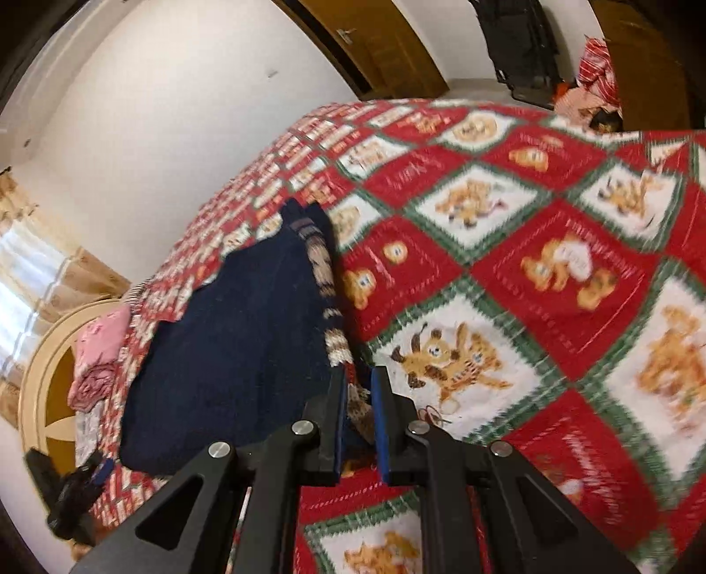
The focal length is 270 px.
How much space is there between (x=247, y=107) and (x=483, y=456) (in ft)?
7.757

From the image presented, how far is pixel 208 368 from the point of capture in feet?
0.791

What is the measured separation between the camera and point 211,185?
1806mm

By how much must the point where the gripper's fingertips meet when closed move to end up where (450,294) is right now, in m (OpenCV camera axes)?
(0.057, -0.042, 0.032)

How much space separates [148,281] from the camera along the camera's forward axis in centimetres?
142.8

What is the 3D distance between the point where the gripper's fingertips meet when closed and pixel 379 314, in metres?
0.065

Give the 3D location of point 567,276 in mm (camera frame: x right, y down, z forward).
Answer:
(120, -16, 120)

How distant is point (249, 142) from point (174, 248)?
1.091 metres

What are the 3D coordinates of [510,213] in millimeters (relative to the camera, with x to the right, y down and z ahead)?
(108, -63, 160)

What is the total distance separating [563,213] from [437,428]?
0.161 metres

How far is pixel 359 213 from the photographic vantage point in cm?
26.6

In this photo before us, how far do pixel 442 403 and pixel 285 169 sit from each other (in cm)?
62.3

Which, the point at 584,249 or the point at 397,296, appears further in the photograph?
the point at 397,296

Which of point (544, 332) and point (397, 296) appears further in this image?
point (397, 296)

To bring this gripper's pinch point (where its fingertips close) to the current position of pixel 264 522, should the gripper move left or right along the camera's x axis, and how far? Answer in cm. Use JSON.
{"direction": "left", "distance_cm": 2.1}

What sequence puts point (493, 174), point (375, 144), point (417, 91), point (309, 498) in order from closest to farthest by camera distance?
point (309, 498)
point (493, 174)
point (375, 144)
point (417, 91)

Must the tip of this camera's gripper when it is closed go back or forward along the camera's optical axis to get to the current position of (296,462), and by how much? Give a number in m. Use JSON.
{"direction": "back", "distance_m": 0.064}

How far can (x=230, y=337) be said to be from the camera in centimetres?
24.1

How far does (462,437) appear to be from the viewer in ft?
0.391

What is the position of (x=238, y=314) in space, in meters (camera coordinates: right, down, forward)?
(-0.117, 0.010, 0.252)

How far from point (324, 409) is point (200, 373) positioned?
222mm

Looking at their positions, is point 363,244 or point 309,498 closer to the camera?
point 309,498

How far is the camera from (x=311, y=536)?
128 millimetres

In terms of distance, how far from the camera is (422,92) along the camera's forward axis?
1588mm

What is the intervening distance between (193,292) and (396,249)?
0.356 m

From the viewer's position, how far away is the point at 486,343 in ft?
0.442

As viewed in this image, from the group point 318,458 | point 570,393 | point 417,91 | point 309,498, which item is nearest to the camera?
point 318,458
